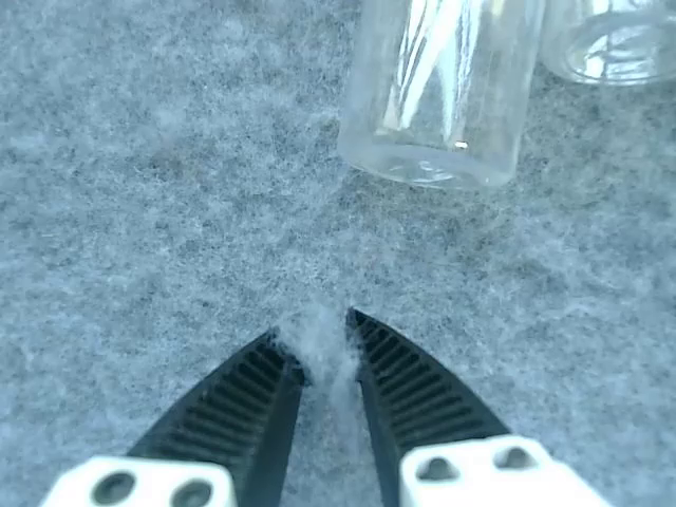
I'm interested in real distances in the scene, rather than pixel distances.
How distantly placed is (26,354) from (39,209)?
0.140 feet

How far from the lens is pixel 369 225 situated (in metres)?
0.13

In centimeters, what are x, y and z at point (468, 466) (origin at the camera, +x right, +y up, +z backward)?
(2.0, -3.3, -7.4)

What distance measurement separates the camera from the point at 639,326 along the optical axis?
12.7 cm

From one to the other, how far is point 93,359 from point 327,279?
7.2cm

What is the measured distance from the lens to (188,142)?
0.14 m

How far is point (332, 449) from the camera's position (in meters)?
0.13

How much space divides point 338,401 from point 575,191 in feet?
0.28

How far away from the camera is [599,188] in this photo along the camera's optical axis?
5.08 inches

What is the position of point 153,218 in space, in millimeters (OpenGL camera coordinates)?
(-53, 10, -139)

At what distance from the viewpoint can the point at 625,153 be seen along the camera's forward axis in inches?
5.08

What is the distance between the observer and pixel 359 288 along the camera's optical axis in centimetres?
13.3

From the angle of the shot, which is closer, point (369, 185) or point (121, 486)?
point (121, 486)

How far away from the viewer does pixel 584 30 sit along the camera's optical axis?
0.428ft

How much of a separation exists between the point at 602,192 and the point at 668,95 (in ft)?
0.10

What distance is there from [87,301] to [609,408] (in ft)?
0.48

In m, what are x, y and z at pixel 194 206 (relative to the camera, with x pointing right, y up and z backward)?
(-0.041, 0.013, -0.138)

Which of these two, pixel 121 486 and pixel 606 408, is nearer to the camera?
pixel 121 486

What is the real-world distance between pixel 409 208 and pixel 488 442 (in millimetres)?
69

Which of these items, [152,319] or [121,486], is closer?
[121,486]

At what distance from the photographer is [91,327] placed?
13.9 centimetres
